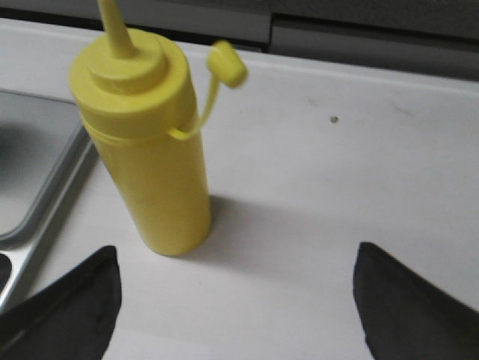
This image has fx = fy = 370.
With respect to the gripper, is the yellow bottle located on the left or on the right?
Left, judging by the image.
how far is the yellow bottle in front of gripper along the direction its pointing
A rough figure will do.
Approximately 8cm.
